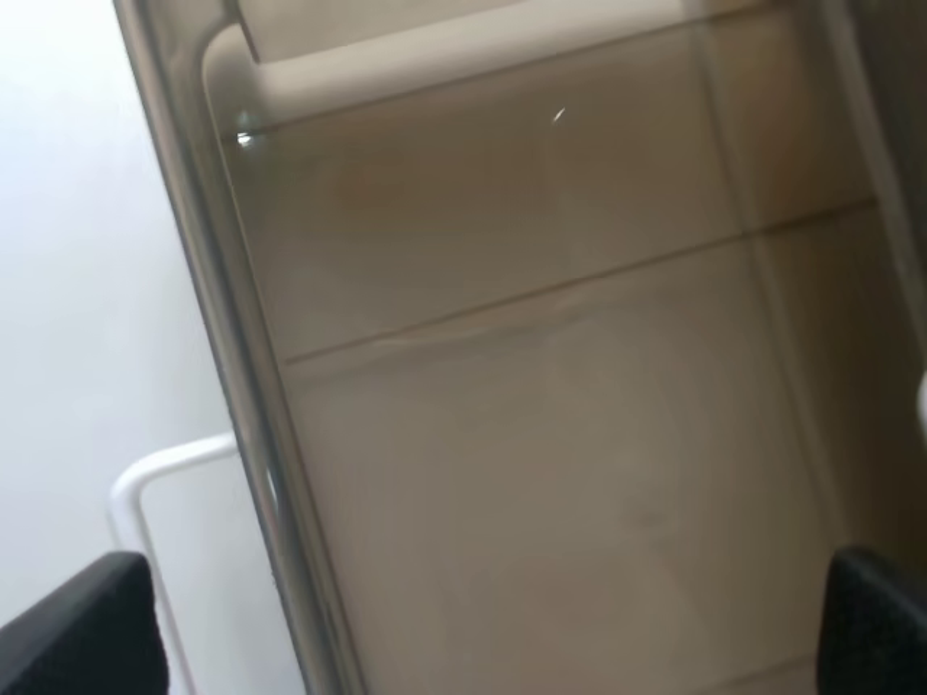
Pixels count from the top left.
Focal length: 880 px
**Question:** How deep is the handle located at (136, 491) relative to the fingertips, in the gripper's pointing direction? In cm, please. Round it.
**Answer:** Close to 12 centimetres.

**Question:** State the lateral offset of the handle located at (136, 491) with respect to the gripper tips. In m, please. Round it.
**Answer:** Looks like 0.09 metres left.

